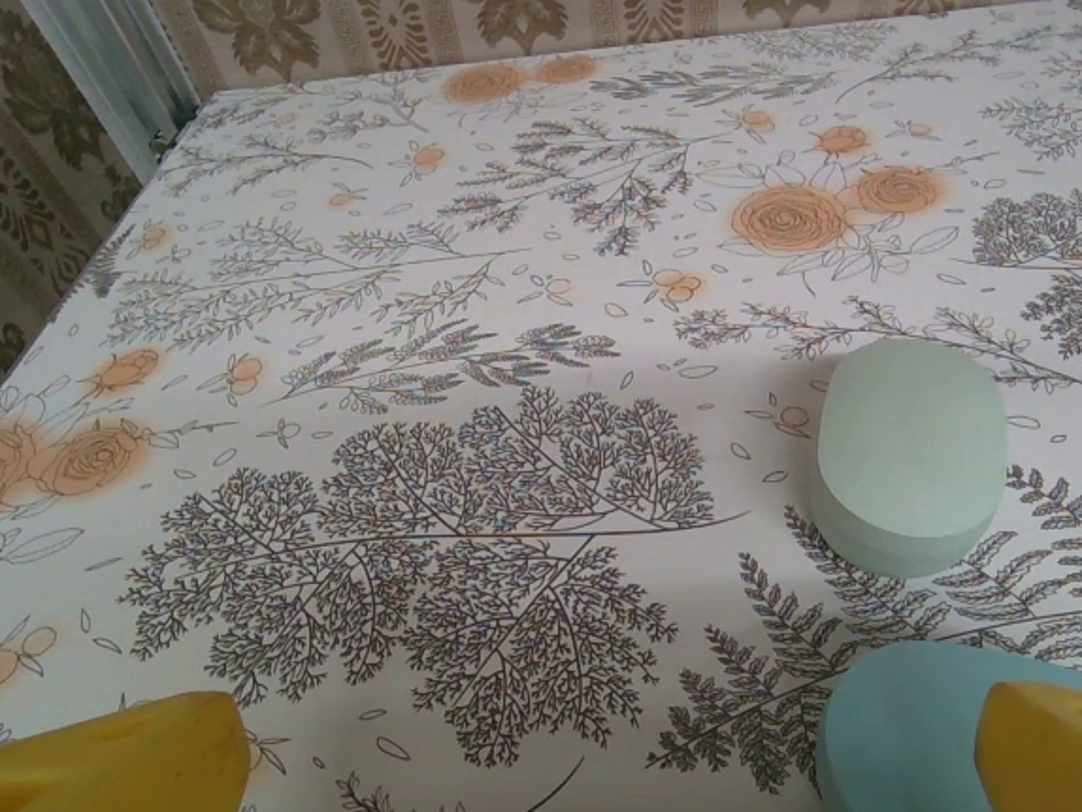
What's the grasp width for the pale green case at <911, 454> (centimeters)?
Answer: 4.0 centimeters
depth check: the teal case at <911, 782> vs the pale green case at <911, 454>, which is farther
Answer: The pale green case
